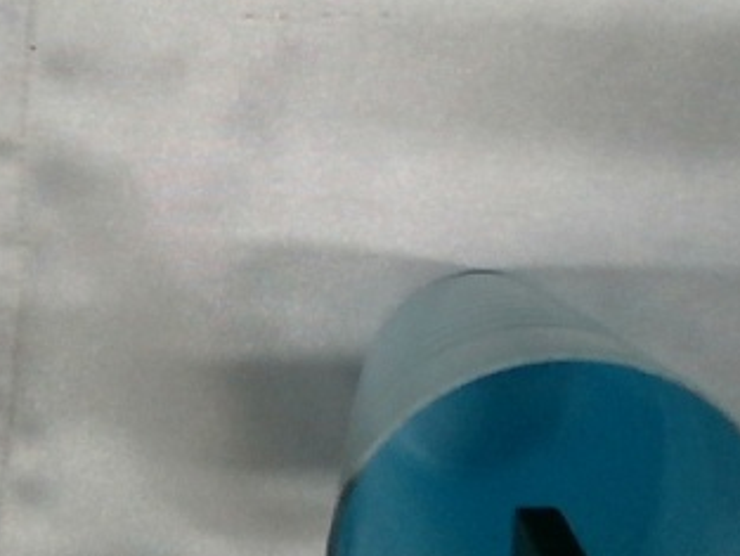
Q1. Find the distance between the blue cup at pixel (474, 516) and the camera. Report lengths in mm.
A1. 221 mm

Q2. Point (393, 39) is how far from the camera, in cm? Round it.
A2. 21 cm

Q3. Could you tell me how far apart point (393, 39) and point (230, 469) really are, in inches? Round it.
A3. 4 in

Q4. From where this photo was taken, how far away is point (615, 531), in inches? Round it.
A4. 8 in

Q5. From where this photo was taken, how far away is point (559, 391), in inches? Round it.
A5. 9 in

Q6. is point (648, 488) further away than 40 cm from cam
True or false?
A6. False

